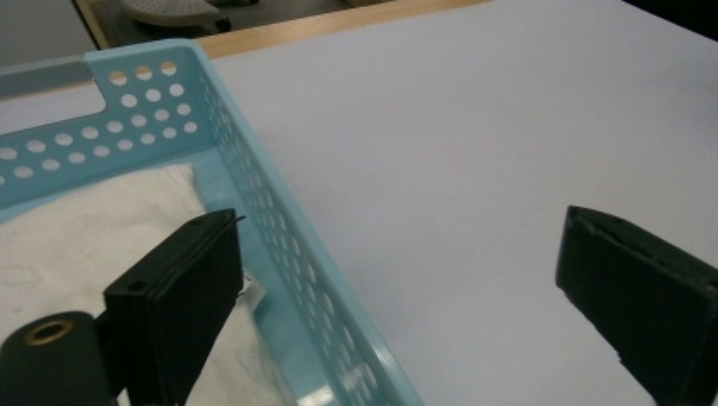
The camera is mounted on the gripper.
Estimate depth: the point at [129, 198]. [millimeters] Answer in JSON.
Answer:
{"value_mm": 200}
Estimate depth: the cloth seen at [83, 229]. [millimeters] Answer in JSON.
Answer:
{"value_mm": 187}
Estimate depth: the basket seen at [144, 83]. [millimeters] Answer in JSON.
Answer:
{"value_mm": 239}
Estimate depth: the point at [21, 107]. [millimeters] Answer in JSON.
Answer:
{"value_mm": 315}
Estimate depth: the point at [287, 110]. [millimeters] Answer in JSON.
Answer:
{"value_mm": 330}
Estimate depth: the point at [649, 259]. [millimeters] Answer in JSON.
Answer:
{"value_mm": 67}
